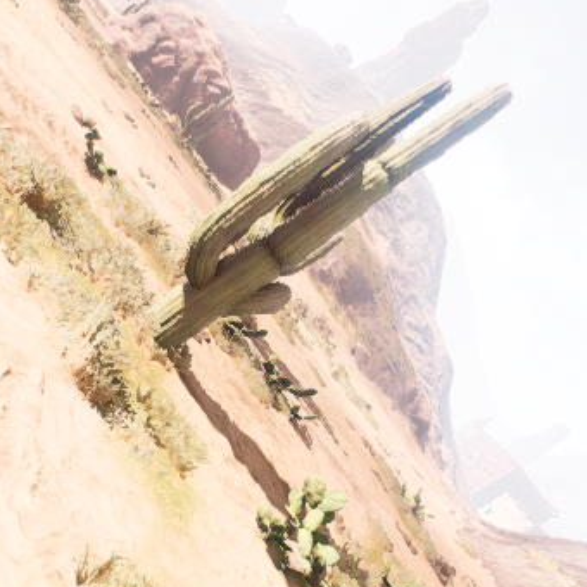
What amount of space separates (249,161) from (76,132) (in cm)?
2818

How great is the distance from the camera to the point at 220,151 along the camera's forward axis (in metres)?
33.0

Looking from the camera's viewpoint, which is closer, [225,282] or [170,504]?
[170,504]

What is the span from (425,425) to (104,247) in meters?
49.9

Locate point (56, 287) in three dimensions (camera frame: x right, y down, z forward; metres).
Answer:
(-1.39, -0.03, 3.10)

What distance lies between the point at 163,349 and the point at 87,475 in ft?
7.37

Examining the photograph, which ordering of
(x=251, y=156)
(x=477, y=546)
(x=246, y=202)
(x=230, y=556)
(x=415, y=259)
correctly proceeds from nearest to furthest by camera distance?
(x=230, y=556) → (x=246, y=202) → (x=477, y=546) → (x=251, y=156) → (x=415, y=259)

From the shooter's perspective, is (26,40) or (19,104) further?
(26,40)

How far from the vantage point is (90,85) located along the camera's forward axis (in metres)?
10.9

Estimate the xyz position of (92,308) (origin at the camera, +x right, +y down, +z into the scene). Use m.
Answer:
(-1.33, 0.10, 3.51)

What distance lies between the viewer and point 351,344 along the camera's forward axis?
1499 inches

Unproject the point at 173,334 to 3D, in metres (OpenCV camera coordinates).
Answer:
(-1.04, 0.35, 4.60)

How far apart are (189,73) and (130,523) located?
32.0 m

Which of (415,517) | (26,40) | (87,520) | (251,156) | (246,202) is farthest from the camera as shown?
(251,156)

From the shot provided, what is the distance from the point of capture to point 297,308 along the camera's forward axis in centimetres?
2393

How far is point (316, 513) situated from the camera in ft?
13.6

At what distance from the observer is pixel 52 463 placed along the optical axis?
2237 mm

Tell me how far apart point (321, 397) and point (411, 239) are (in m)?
66.9

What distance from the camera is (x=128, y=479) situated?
2705 millimetres

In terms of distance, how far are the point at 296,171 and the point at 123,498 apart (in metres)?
2.68

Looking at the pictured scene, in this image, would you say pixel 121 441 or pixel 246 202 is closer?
pixel 121 441

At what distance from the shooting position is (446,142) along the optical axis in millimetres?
4714

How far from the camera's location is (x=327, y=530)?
586cm
